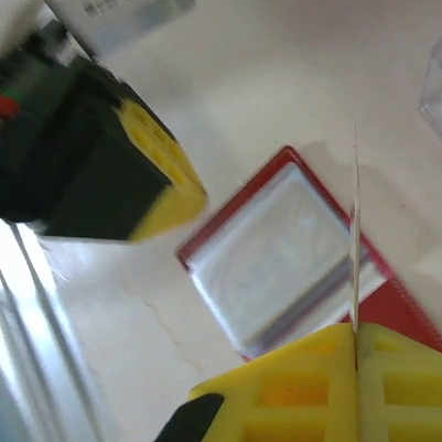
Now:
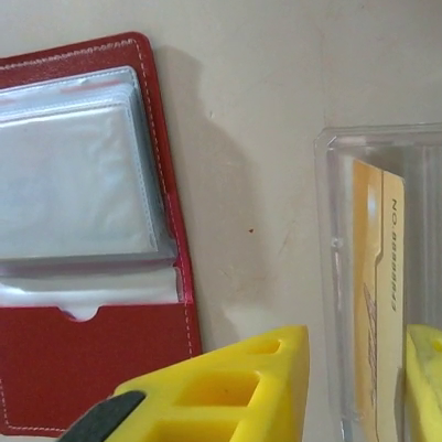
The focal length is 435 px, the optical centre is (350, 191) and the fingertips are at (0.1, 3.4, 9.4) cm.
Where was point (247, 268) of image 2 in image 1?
[413, 231]
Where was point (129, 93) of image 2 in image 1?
[298, 172]
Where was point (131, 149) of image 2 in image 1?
[314, 197]
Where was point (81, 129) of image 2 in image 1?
[280, 208]
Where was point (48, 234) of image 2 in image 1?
[288, 286]
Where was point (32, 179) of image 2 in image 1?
[263, 259]
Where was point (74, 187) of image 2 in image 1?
[290, 244]
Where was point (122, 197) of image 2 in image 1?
[321, 229]
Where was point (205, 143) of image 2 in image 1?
[348, 176]
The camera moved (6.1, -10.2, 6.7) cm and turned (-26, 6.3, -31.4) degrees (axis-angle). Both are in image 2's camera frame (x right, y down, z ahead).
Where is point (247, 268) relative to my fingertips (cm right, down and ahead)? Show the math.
Same point in image 1: (413, 231)
Lens distortion: small
With the camera's turn undone = (413, 231) rotated by (26, -6.3, 31.4) degrees = (392, 53)
Disparity in y = 53 − 268 = -215 px
Pixels from centre = 53 − 191 = -138 px
Depth = (focal length × move down − pixels from centre × move ahead) / disparity = (435 × (-10.2) − (-138) × 6.7) / (-215) = (-4437 − (-924.6)) / (-215) = -3512.4 / (-215) = 16.3 cm
Right of the camera = (x − centre x) × depth / focal length = (247 − 350) × 16.3 / 435 = -3.9 cm
Down from the camera = (y − centre y) × depth / focal length = (268 − 191) × 16.3 / 435 = 2.9 cm
From the fingertips = (right, down, depth) − fingertips = (-3.9, 2.9, 16.3) − (0.1, 3.4, 9.4) = (-4.0, -0.5, 6.9) cm
Is that point where the fingertips would close? no
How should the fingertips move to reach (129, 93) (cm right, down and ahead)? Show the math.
Same point in image 1: (298, 172)
Lens distortion: small
With the camera's turn undone = (298, 172) rotated by (26, -6.3, 31.4) degrees = (319, -82)
Disparity in x = 319 − 129 = 190 px
Pixels from centre = 319 − 350 = -31 px
Depth = (focal length × move right − pixels from centre × move ahead) / disparity = (435 × 6.1 − (-31) × 6.7) / 190 = (2653.5 − (-207.7)) / 190 = 2861.2 / 190 = 15.1 cm
Right of the camera ≈ -7.8 cm
Down from the camera ≈ -3.5 cm
From the fingertips = (right, down, depth) − fingertips = (-7.8, -3.5, 15.1) − (0.1, 3.4, 9.4) = (-7.9, -6.9, 5.7) cm
Is that point where the fingertips would close? no
